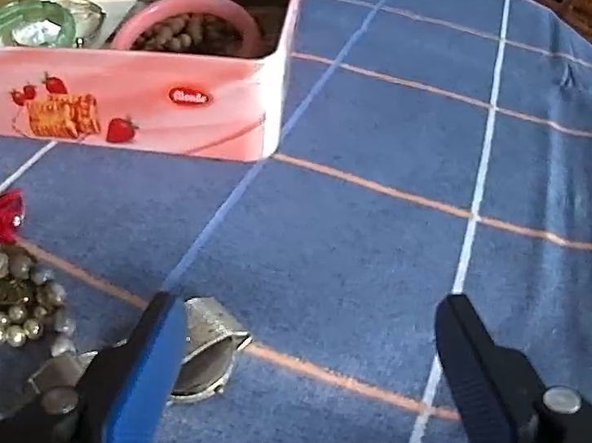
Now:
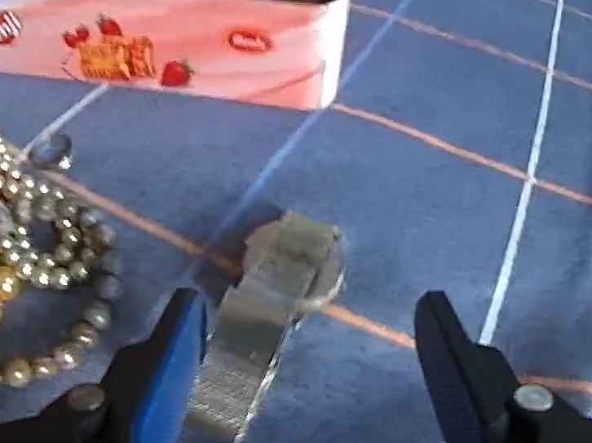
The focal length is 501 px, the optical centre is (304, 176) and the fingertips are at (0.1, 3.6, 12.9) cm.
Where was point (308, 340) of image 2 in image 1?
[258, 388]
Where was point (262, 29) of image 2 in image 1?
[202, 84]
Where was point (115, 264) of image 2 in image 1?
[66, 322]
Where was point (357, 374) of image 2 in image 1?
[307, 419]
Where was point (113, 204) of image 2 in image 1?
[63, 262]
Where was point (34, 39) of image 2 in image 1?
out of view
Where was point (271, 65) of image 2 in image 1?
[212, 119]
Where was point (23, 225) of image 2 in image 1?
out of view
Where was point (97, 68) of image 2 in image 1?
[45, 126]
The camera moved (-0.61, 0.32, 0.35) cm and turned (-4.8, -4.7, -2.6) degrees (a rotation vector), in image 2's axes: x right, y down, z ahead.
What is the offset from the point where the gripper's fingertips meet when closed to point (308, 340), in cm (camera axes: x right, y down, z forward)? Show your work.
Match in image 1: (258, 388)
Lens distortion: too large to triangulate
Depth ~ 13.6 cm
Right of the camera = (x - centre x) * depth / focal length = (308 - 304) * 13.6 / 501 = 0.1 cm
Down from the camera = (y - centre y) * depth / focal length = (340 - 176) * 13.6 / 501 = 4.5 cm
From the fingertips = (right, down, depth) - fingertips = (0.1, 4.5, 13.6) - (0.1, 3.6, 12.9) = (0.0, 0.9, 0.7) cm
Is that point where the fingertips would close? maybe
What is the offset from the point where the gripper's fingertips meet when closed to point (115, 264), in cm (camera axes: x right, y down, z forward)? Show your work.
Match in image 1: (66, 322)
Lens distortion: too large to triangulate
Depth ~ 14.2 cm
Right of the camera ~ -5.7 cm
Down from the camera ~ 2.7 cm
From the fingertips = (right, down, depth) - fingertips = (-5.7, 2.7, 14.2) - (0.1, 3.6, 12.9) = (-5.8, -0.9, 1.3) cm
Is that point where the fingertips would close? no
